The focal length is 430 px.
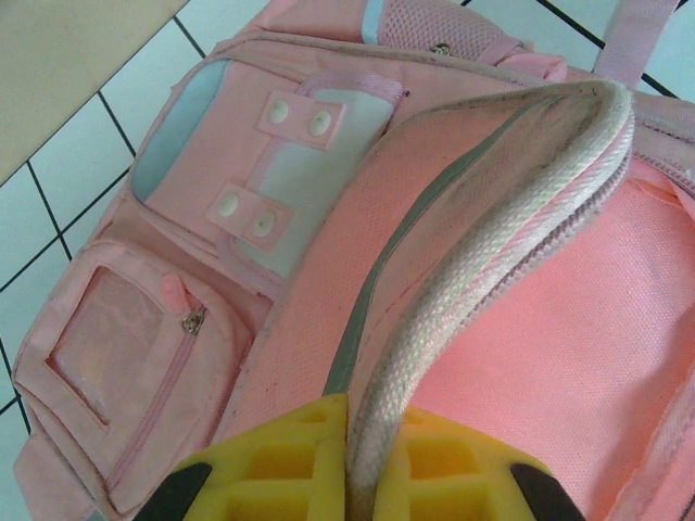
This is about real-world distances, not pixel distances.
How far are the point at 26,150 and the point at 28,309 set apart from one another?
0.154m

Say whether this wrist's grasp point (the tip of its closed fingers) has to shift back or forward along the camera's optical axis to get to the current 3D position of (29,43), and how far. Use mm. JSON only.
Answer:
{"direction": "forward", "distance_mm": 247}

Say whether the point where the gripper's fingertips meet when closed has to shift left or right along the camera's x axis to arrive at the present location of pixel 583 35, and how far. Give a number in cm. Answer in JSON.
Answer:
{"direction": "right", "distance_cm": 14.6}

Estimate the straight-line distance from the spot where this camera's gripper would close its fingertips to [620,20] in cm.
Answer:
29.5

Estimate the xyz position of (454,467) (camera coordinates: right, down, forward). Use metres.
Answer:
(0.018, 0.034, 0.070)

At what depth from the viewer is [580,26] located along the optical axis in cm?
26.5

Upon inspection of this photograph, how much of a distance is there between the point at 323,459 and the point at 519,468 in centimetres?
2.9

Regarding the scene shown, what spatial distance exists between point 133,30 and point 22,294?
0.254 meters

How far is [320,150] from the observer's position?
0.214 metres

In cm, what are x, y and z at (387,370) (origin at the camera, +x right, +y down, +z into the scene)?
(0.7, 1.7, 6.8)

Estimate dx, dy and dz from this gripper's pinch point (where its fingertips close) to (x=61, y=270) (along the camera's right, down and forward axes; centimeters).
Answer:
(-24.7, -2.7, 27.4)

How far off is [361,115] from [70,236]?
0.302m

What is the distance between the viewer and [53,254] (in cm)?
37.5

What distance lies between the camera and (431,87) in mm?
200

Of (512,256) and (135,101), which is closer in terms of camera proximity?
(512,256)

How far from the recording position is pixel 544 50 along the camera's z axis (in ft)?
0.882

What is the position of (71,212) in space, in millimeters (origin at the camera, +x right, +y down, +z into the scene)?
(-244, -45, 378)

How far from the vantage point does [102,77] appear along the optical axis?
1.289ft

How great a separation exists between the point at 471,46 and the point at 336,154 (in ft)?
0.312

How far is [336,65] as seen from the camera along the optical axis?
0.229 metres

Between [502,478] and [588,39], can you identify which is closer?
[502,478]

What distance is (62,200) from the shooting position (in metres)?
0.385

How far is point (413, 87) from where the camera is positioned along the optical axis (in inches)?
8.04

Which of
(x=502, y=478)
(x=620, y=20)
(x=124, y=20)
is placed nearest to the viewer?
(x=502, y=478)

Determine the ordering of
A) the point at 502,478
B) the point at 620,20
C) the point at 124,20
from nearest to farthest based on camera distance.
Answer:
the point at 502,478, the point at 620,20, the point at 124,20

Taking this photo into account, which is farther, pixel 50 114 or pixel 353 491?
pixel 50 114
